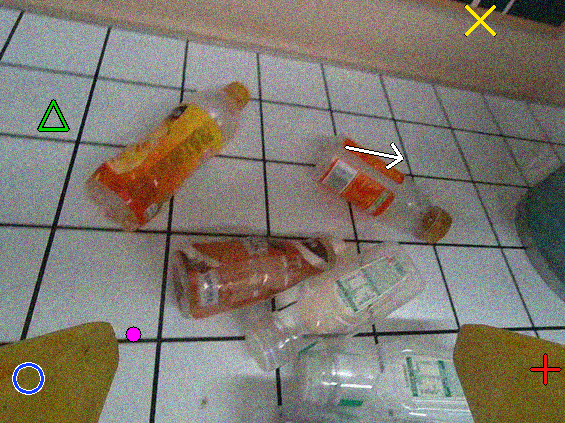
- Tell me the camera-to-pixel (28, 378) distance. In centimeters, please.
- 6.4 cm
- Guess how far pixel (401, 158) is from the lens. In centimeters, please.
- 47.2 cm
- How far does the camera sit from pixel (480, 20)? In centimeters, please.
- 53.4 cm
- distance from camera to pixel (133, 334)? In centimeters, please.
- 28.5 cm
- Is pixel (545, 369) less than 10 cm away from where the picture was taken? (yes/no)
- yes
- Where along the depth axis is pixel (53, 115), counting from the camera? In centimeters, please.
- 37.1 cm
